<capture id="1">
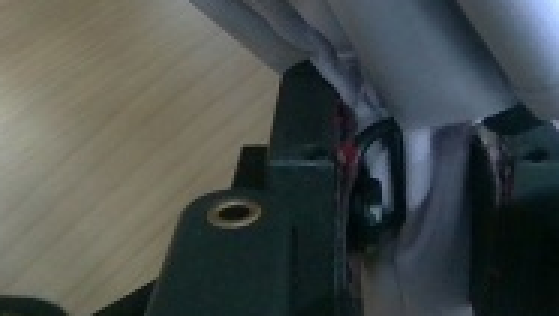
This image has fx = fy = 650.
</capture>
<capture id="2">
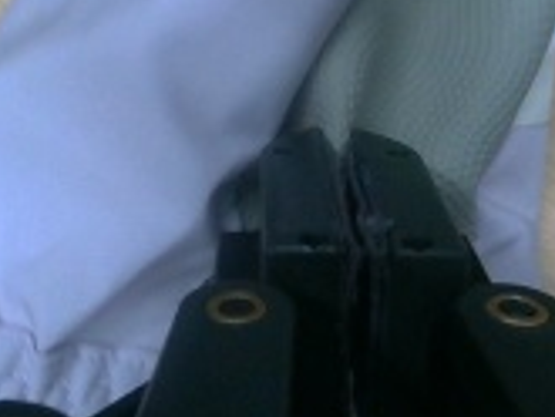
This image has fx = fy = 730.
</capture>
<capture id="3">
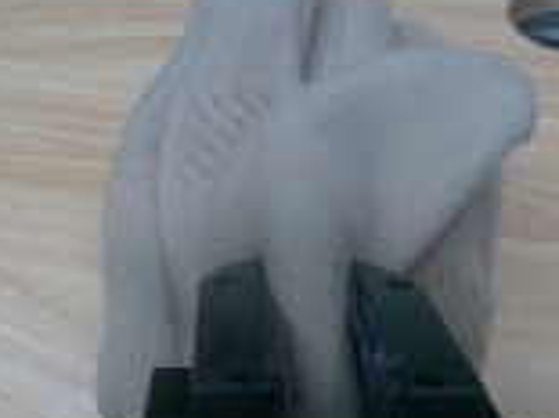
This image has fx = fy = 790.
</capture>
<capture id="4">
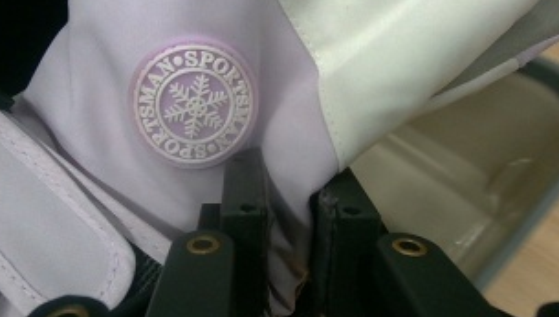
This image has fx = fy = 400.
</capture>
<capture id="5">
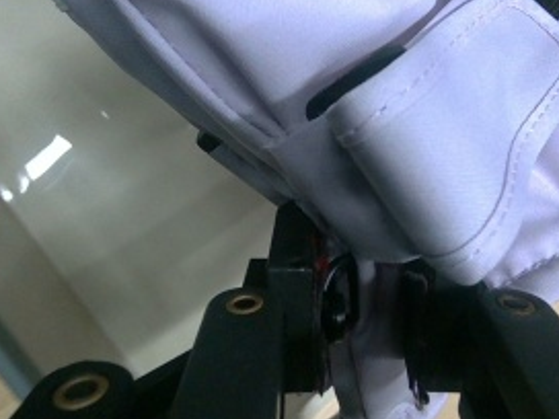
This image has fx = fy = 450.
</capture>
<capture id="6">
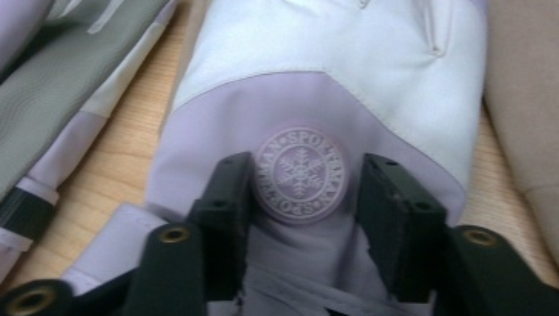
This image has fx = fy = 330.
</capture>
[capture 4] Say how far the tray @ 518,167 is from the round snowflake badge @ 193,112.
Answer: About 209 mm
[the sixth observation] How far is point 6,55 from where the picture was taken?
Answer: About 148 mm
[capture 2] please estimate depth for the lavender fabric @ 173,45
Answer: About 87 mm
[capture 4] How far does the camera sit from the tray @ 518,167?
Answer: About 231 mm
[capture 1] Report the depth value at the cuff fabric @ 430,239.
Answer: About 92 mm
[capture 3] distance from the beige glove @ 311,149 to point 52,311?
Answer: About 143 mm
